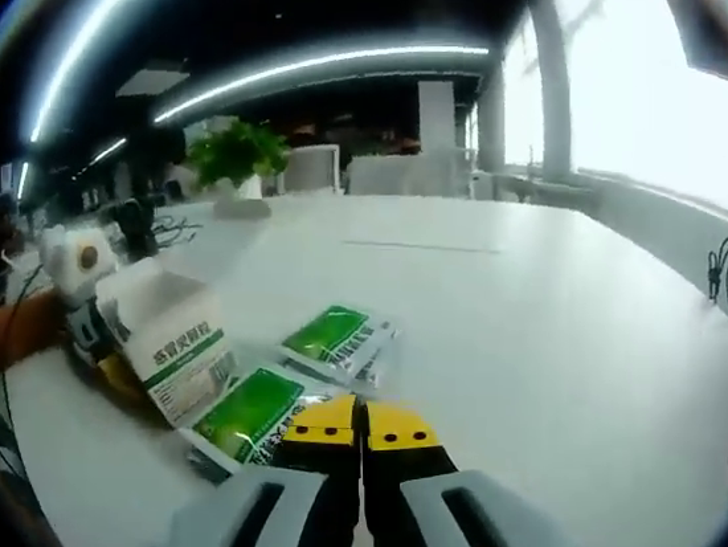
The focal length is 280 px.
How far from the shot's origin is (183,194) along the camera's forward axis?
9.135 ft

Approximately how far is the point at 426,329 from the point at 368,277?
0.433 feet

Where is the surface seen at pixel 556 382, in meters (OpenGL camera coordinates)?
(0.147, -0.085, -0.166)

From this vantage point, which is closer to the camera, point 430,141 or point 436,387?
point 436,387

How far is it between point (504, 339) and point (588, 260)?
32.9 cm

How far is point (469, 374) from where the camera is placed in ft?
0.631

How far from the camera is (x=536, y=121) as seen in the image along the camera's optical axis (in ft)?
7.297

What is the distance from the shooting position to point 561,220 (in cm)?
67.4

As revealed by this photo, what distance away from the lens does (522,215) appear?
728 mm

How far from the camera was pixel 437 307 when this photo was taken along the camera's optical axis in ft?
0.938

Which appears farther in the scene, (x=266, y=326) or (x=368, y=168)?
(x=368, y=168)

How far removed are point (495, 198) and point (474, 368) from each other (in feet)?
8.907

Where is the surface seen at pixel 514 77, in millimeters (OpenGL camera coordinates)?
(1943, 2540, -2588)

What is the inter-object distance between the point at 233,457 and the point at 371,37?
12.803 ft

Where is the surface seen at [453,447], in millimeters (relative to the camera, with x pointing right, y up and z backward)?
(51, -102, -135)

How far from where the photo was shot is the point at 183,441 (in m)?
0.130

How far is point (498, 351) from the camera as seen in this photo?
0.212 m

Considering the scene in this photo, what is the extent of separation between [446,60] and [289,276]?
431.8 centimetres

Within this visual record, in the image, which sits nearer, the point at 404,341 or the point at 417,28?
the point at 404,341

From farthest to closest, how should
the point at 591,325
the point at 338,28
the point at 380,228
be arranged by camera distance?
the point at 338,28 > the point at 380,228 > the point at 591,325

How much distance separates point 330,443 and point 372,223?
1.959ft

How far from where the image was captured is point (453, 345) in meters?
0.227

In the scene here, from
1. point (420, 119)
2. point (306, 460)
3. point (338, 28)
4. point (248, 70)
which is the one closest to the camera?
point (306, 460)
